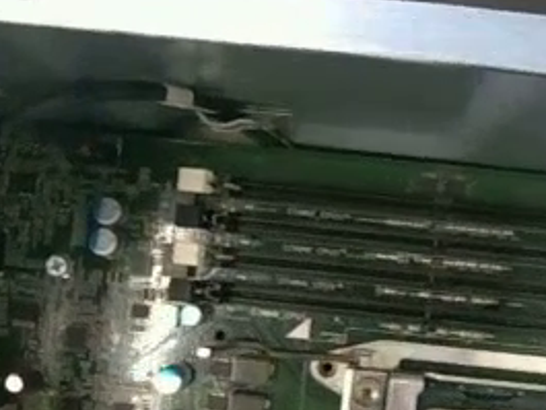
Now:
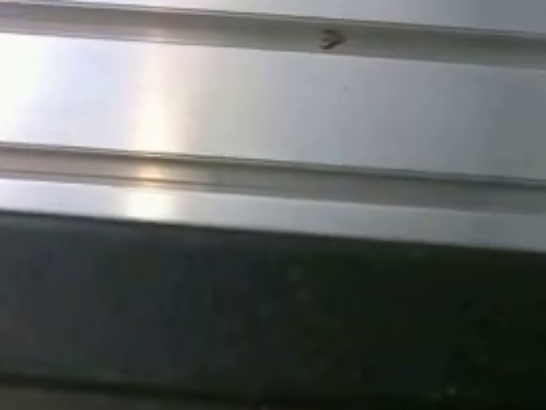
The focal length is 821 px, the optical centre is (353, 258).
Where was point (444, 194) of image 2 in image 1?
out of view
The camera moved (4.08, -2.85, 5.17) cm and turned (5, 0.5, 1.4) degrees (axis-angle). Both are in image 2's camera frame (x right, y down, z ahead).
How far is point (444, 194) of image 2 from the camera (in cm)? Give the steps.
Match in image 1: out of view, so can't triangulate
Estimated depth ≈ 21.8 cm
